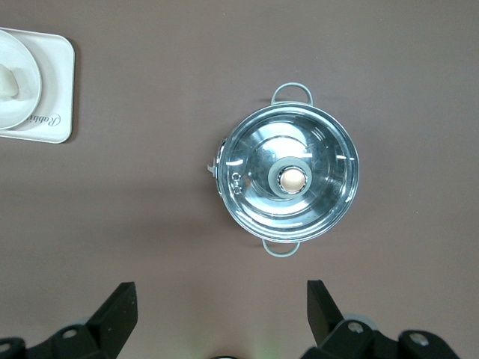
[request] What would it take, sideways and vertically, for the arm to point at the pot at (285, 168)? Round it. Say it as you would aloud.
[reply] right by three inches, up by two inches
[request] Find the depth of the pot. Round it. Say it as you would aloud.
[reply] eighteen inches
